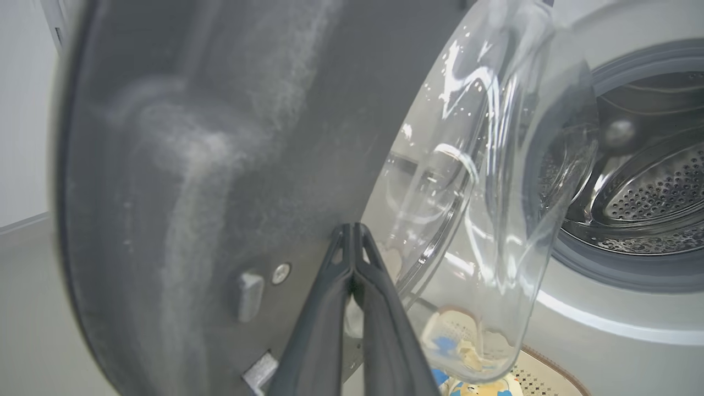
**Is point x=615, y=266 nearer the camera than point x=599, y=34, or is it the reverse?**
Point x=599, y=34.

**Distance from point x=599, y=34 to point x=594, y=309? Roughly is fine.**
404mm.

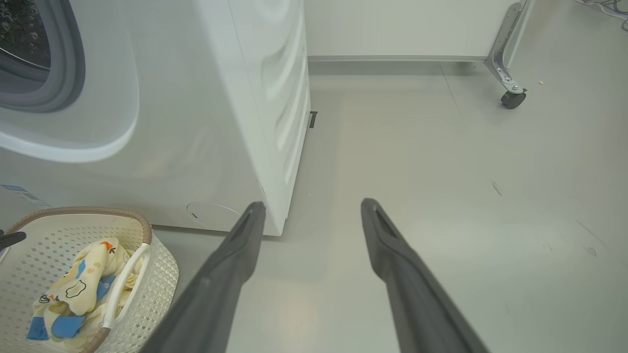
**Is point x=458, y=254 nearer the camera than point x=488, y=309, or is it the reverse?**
Point x=488, y=309.

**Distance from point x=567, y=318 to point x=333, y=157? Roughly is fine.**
512mm.

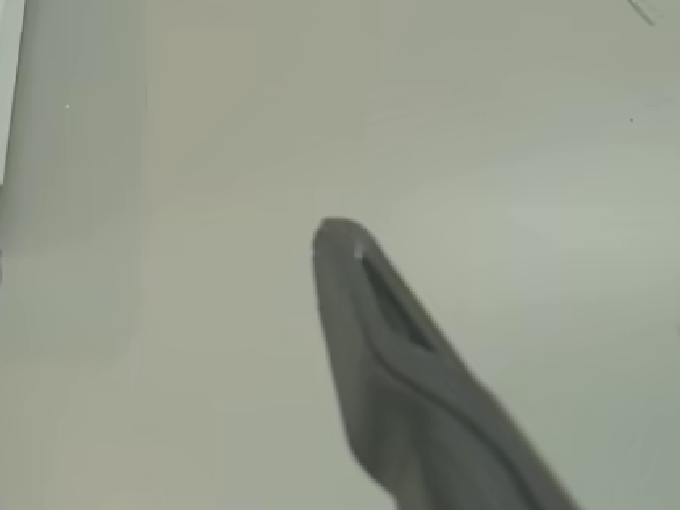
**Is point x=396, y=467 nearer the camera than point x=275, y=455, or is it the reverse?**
Point x=396, y=467.

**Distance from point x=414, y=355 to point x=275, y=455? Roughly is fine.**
363mm.

